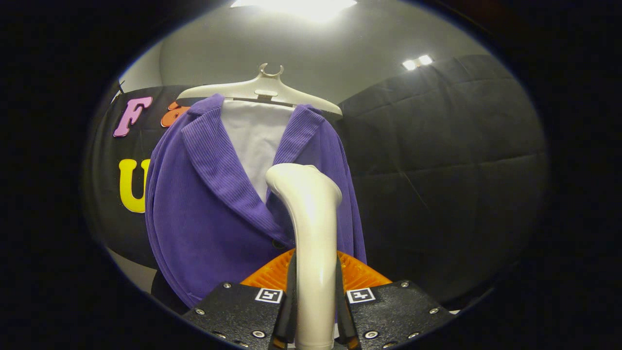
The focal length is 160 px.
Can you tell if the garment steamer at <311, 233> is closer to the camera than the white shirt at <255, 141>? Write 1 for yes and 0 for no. 1
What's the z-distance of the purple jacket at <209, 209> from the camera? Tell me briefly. Close to 168 mm.
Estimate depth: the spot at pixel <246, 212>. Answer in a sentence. Its depth is about 169 mm.
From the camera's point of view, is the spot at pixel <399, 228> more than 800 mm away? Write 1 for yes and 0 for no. 0
